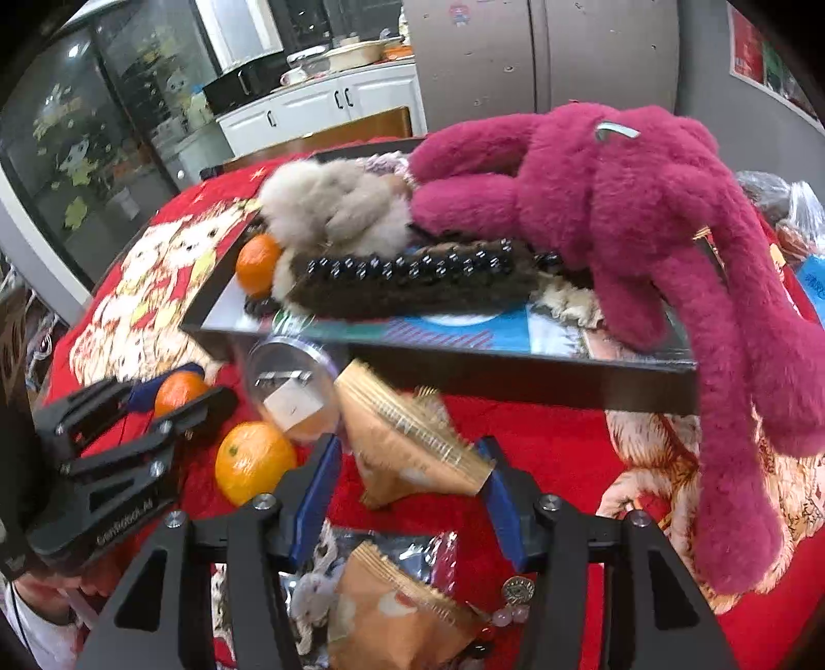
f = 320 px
Should the photographer's focus distance for the pink plush at (623,205) be set nearer or farther compared with that for the brown furry hair clip at (479,278)?
Nearer
If the arm must stay on the far side of the brown furry hair clip at (479,278) from the pink plush at (623,205), which side of the brown furry hair clip at (479,278) should it be on, left or right?
Left
If the tan snack packet at (405,450) shifted slightly left in the frame, would the horizontal distance between the tan snack packet at (405,450) and the pink plush at (623,205) shrink?
No
With a depth crop keeping only points farther than some threshold, which of the brown furry hair clip at (479,278) or the pink plush at (623,205) could be kept while the other is removed?
The brown furry hair clip
